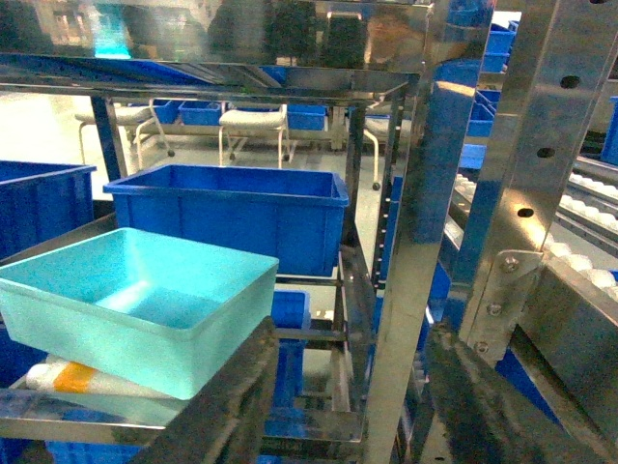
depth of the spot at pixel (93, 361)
19.1 inches
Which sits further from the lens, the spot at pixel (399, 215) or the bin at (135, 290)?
the bin at (135, 290)
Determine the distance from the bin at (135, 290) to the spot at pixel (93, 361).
8.8 inches
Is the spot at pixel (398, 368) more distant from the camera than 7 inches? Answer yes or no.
yes
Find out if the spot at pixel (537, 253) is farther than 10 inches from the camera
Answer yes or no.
yes
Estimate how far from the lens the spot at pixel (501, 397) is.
2.8 inches
